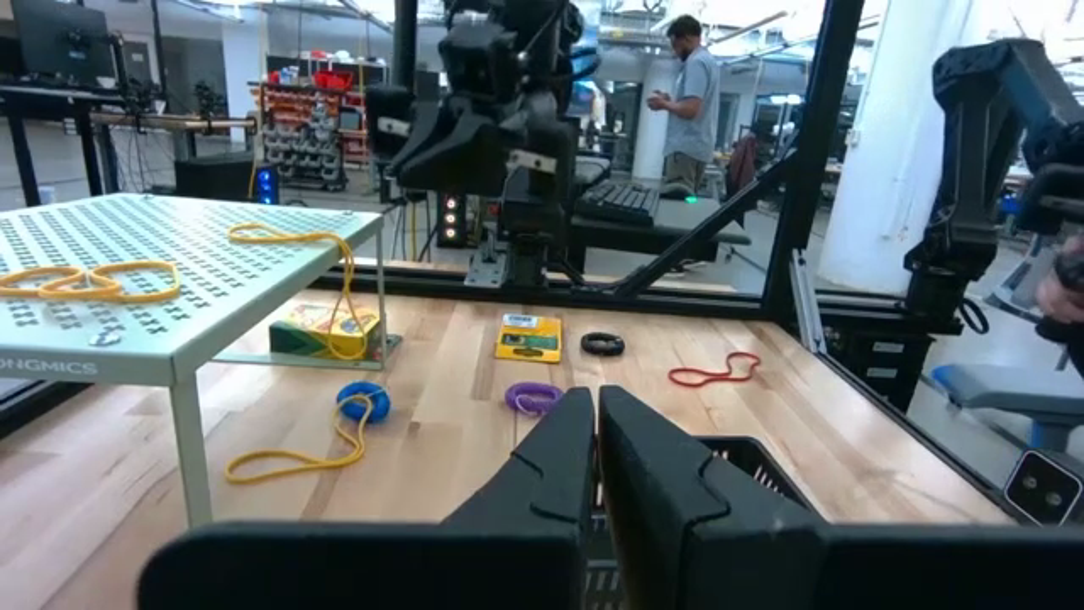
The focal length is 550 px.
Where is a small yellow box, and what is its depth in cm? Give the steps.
Pixel: (529, 339)
Opposite edges: (499, 335), (561, 341)
Size in pixels = √((561 - 499)² + (341 - 335)²) = 62 px
True size ≈ 7.3 cm
Distance = focal length · true size / size in pixels = 550 · 7.3 / 62 = 64.8 cm
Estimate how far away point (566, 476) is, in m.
0.07
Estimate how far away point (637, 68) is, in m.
3.98
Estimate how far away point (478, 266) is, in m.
0.84
